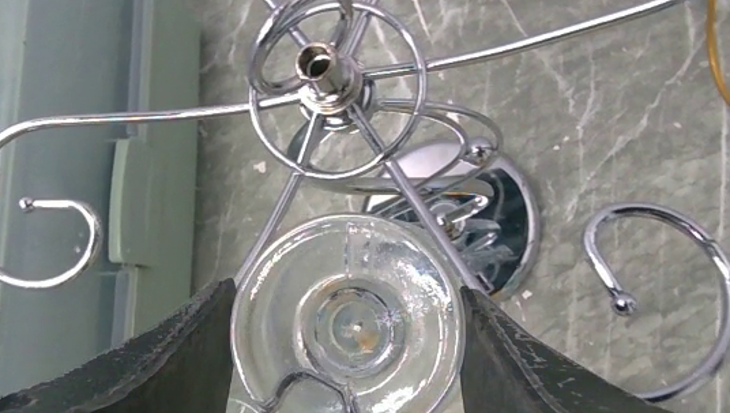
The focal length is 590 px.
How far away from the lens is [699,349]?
16.80 inches

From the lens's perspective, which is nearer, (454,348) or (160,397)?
(160,397)

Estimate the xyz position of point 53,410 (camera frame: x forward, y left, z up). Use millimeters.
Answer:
(72, 38, -25)

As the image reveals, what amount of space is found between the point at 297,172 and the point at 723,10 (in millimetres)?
446

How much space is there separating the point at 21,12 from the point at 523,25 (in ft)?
1.240

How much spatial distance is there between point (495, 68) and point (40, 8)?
0.344m

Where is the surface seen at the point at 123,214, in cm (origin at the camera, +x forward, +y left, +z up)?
(41.0, 16.7, -0.6)

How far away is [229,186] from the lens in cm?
54.6

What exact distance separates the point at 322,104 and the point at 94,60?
12.35 inches

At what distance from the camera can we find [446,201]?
0.473 m

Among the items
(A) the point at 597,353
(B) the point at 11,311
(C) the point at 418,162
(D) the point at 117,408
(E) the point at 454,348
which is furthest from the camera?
(C) the point at 418,162

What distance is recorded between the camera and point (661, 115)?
0.465 metres

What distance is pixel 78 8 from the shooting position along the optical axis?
419mm

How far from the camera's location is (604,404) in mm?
75

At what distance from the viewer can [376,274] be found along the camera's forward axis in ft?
0.463

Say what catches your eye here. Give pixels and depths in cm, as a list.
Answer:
- chrome rack (318, 64): 17.1 cm

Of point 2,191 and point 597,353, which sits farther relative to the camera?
point 597,353

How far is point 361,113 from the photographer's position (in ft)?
0.594
